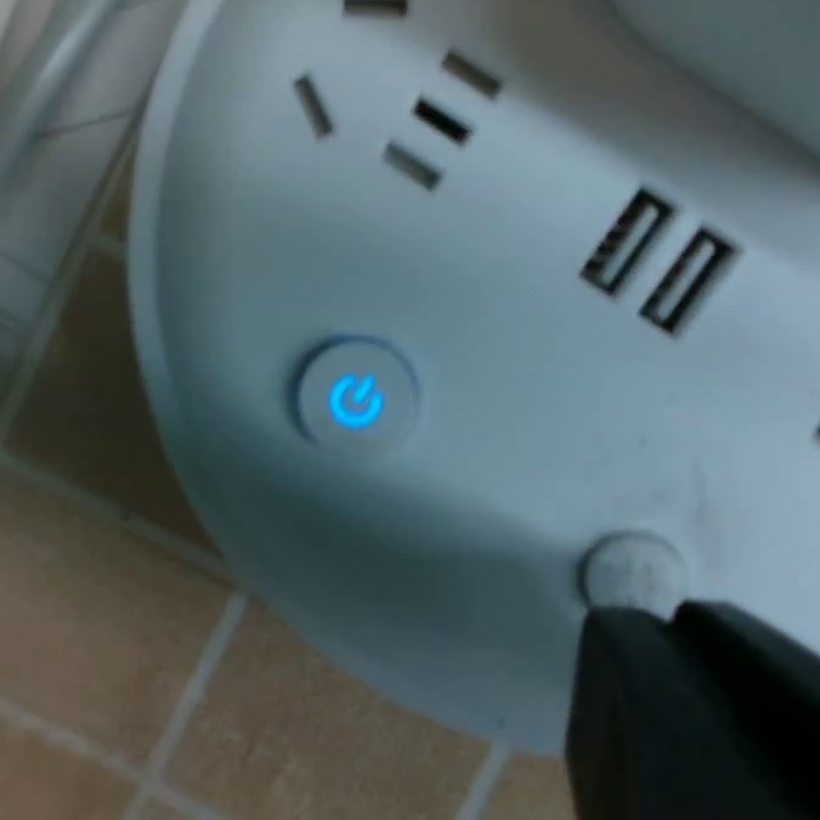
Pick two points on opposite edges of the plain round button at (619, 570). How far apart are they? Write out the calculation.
Real span ≈ 1.4 cm
Edge pixels: (582, 565), (689, 581)
Span in the image = √((689 - 582)² + (581 - 565)²) = 108 px
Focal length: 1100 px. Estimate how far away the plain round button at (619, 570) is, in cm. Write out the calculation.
Depth = focal length · real span / span in the image = 1100 · 1.4 / 108 = 14.3 cm
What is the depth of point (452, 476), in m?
0.144
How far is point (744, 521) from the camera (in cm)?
14.1
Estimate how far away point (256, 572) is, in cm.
15.2
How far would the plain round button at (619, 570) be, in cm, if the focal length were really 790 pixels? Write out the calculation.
Depth = focal length · real span / span in the image = 790 · 1.4 / 108 = 10.2 cm
